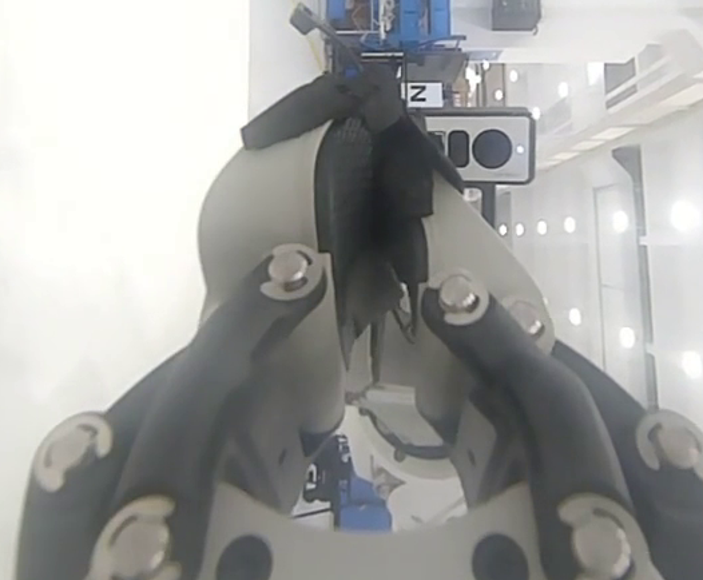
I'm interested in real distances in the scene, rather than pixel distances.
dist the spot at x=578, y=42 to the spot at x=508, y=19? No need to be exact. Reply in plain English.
Straight-line distance, the spot at x=578, y=42 to the spot at x=508, y=19: 0.9 metres.

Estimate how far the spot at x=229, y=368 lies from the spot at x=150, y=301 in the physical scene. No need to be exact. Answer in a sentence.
A string stretched from the spot at x=150, y=301 to the spot at x=229, y=368 would measure 0.4 metres.

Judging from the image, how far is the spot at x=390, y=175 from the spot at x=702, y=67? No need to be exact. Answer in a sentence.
The actual distance between the spot at x=390, y=175 and the spot at x=702, y=67 is close to 6.3 metres.

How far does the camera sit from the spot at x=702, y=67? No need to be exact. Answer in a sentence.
From where the picture was taken, the spot at x=702, y=67 is about 5.1 metres away.

